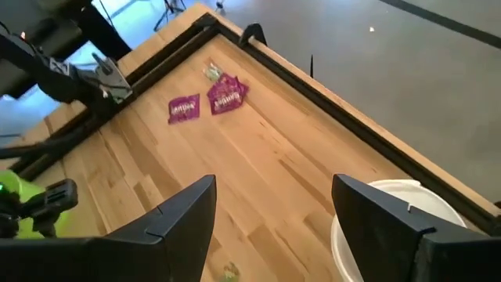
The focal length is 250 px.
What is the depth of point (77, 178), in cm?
59.9
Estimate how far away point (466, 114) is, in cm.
129.3
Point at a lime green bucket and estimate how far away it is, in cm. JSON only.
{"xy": [16, 184], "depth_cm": 48.7}
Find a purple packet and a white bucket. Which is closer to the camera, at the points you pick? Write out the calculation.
Purple packet: at (185, 105), depth ≈ 61.6 cm
White bucket: at (405, 189), depth ≈ 31.6 cm
Depths: 31.6 < 61.6
Closer to the camera: white bucket
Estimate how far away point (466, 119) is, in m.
1.28
